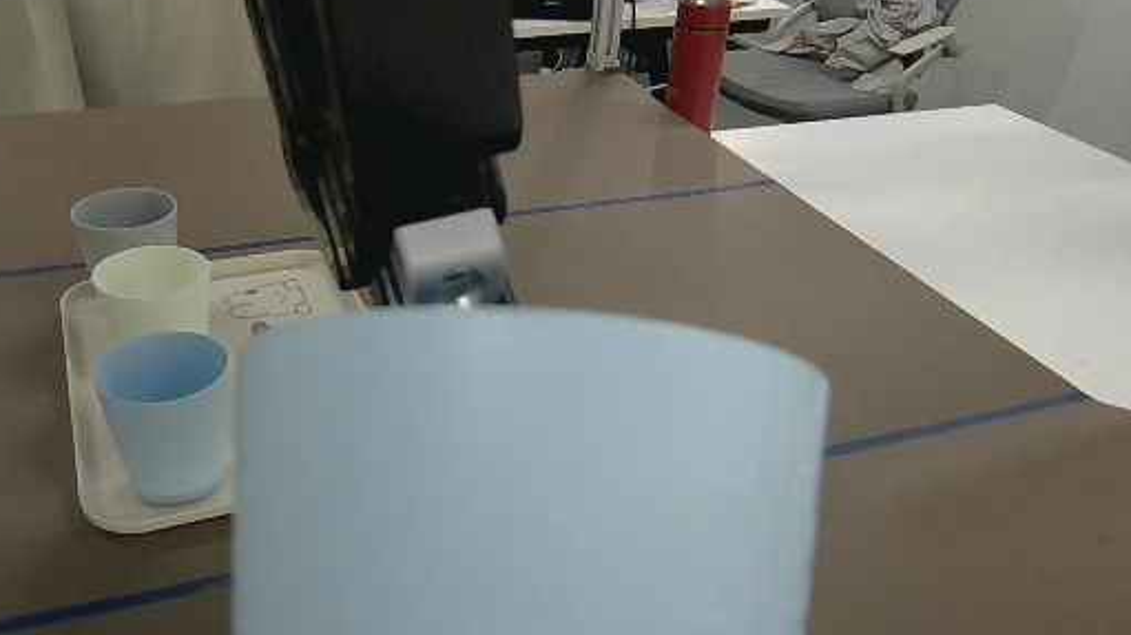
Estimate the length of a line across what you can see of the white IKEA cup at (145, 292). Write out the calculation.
Real size ≈ 7.0 cm
Edges: (99, 299), (208, 284)
Size in pixels = √((208 - 99)² + (299 - 284)²) = 110 px
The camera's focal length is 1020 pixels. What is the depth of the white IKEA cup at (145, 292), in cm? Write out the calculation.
Distance from the camera = focal length · real size / size in pixels = 1020 · 7.0 / 110 = 64.9 cm
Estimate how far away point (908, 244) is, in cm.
117.6
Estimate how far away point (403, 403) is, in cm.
11.4
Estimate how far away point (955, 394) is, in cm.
74.2
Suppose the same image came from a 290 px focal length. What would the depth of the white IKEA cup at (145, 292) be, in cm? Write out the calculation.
Distance from the camera = focal length · real size / size in pixels = 290 · 7.0 / 110 = 18.5 cm
